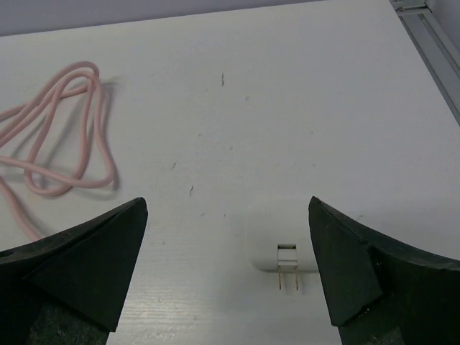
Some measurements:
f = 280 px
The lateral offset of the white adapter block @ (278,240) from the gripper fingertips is 4.1 cm right.
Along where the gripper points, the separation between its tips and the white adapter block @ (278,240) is 2.6 cm.
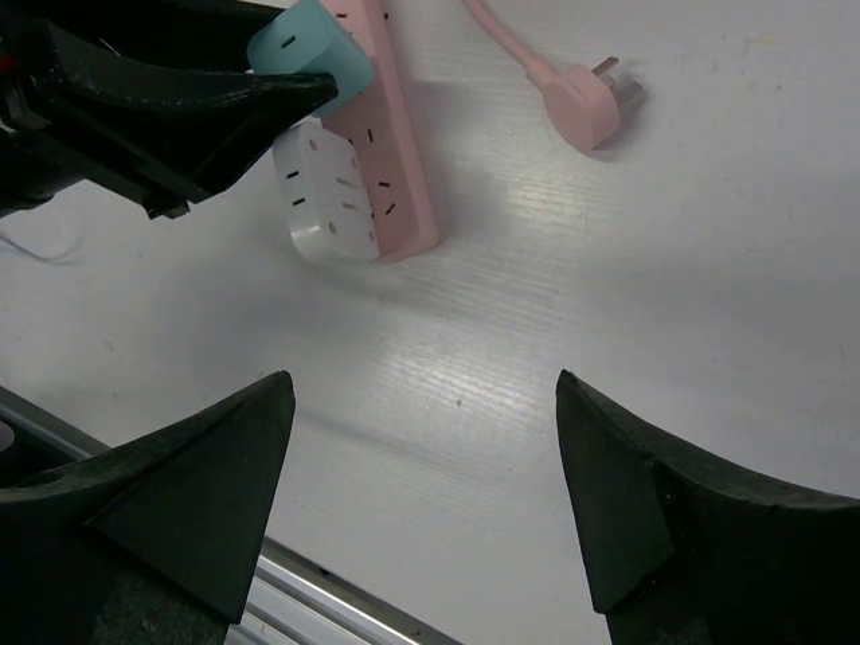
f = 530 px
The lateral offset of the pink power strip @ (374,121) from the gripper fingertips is 3.2 cm left.
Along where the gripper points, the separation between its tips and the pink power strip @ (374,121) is 18.2 cm.
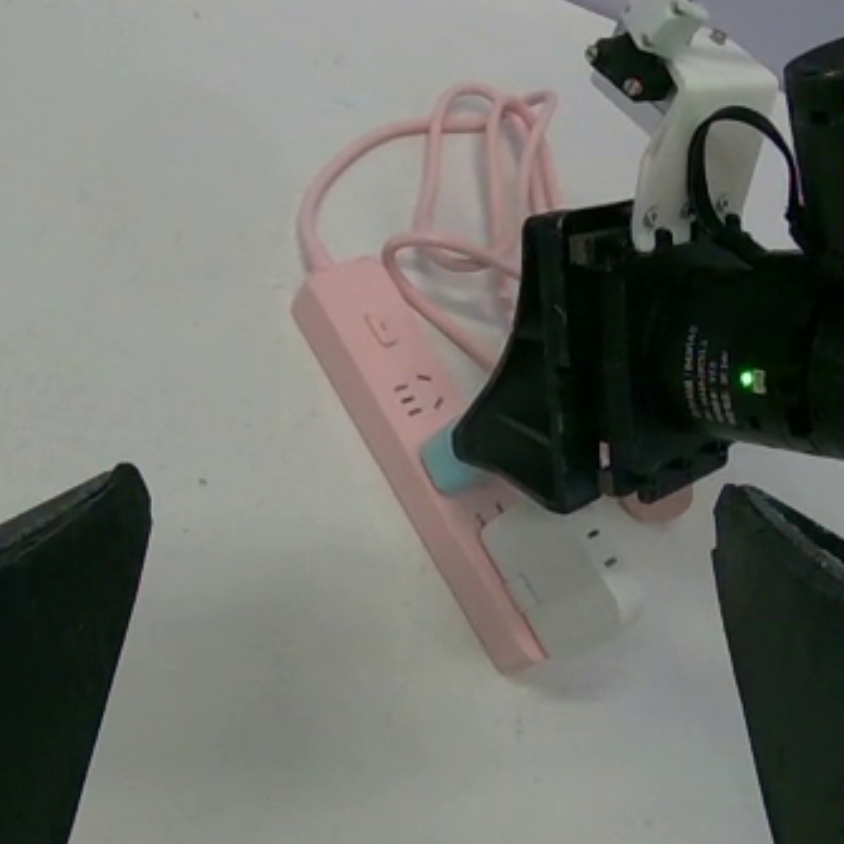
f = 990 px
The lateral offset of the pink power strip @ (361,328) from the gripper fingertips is 4.5 cm left.
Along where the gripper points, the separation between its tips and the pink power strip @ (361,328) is 22.4 cm.
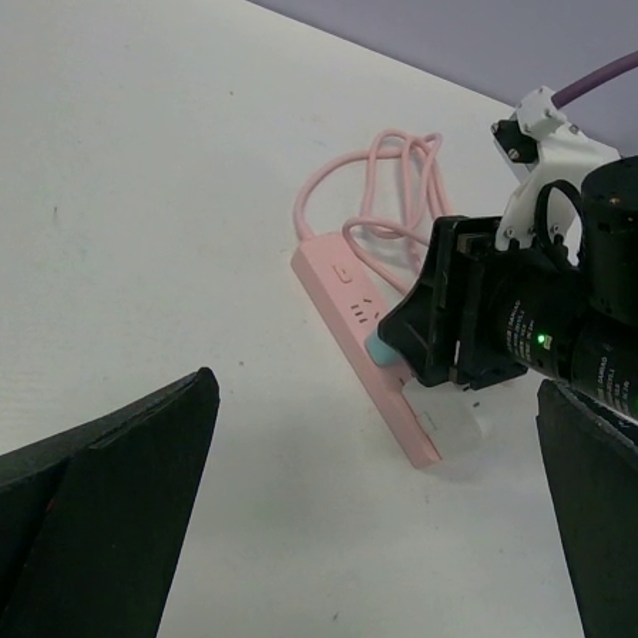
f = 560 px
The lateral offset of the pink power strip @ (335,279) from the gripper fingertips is 4.7 cm left.
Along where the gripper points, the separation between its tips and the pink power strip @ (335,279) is 22.5 cm.
